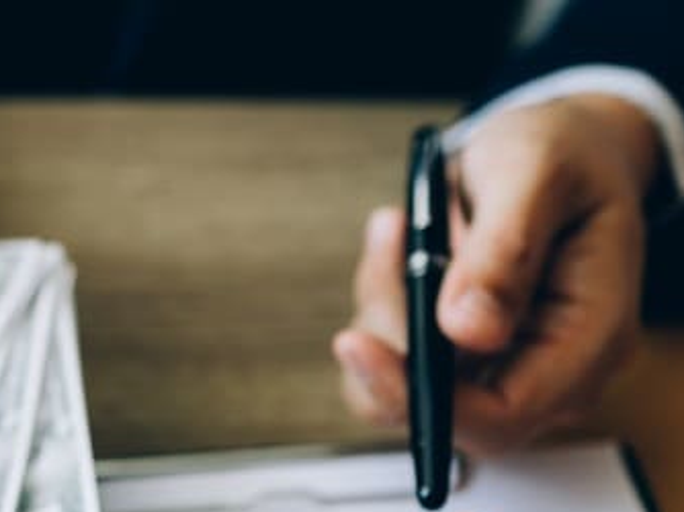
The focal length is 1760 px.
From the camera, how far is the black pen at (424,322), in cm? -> 57.8 centimetres
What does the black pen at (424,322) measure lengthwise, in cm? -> 12.4 centimetres
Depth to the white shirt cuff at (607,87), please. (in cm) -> 69.4 centimetres
